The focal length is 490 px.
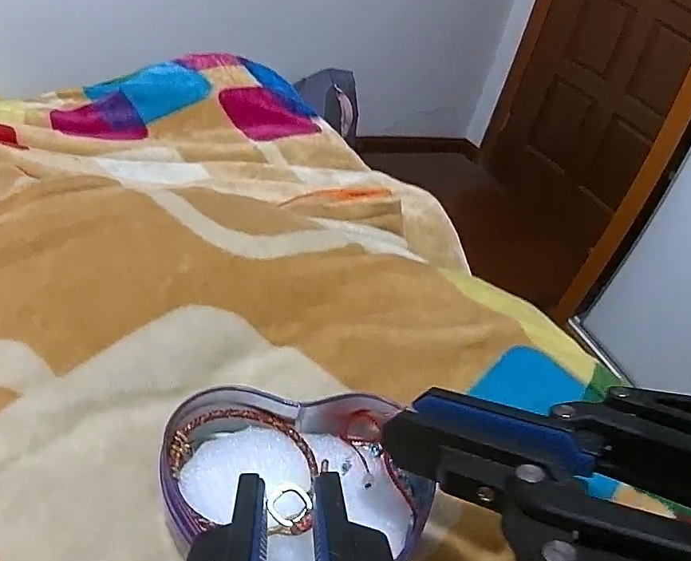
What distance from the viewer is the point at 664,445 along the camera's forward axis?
11.5 centimetres

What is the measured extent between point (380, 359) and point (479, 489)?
0.140 m

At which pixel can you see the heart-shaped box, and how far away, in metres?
(211, 414), 0.178 metres

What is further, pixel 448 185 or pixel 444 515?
pixel 448 185

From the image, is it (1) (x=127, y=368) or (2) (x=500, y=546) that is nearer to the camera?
(2) (x=500, y=546)

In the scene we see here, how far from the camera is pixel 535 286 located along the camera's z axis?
5.043 ft

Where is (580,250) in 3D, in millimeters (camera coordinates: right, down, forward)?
(939, -149, 1810)

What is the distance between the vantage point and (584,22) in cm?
155.4

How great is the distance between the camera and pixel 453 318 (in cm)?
29.3

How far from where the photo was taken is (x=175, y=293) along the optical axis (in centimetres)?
23.3

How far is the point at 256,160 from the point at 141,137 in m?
0.152

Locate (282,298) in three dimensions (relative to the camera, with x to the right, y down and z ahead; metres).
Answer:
(-0.034, 0.009, 0.266)

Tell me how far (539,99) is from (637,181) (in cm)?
100.1

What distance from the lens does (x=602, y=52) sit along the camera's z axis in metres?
1.532

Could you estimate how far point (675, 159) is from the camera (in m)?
0.910

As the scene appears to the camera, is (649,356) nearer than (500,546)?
No

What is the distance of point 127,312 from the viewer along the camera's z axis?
215 mm

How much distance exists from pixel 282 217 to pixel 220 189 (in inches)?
6.92
